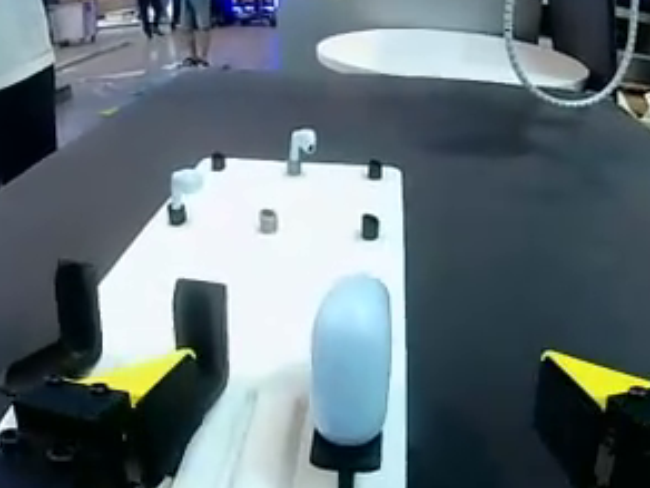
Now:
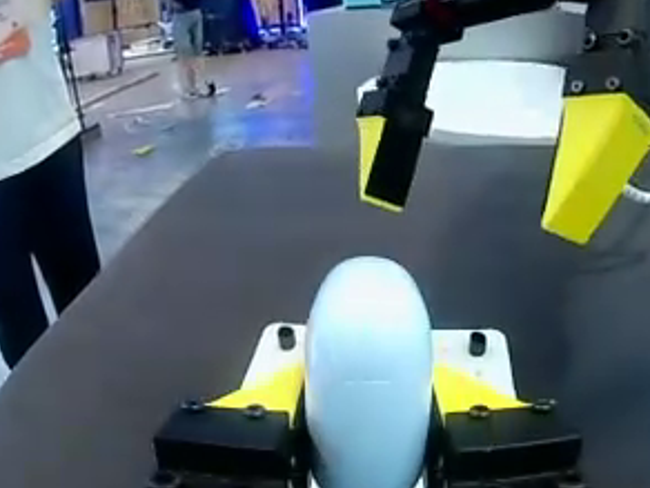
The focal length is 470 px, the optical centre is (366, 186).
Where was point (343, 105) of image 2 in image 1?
[305, 61]
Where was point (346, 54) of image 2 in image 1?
[311, 24]
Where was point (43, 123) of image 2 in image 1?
[24, 49]
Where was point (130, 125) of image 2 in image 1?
[100, 89]
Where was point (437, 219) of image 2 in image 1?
[363, 115]
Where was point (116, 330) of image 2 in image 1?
[76, 172]
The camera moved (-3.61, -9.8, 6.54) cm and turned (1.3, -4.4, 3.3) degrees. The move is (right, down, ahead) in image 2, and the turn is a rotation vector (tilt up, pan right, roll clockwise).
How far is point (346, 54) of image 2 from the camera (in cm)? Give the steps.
Same point in image 1: (311, 24)
Lens distortion: too large to triangulate
Depth by eye ≈ 136.5 cm
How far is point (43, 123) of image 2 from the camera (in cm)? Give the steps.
Same point in image 1: (24, 49)
Lens distortion: too large to triangulate
Depth by eye ≈ 71.3 cm
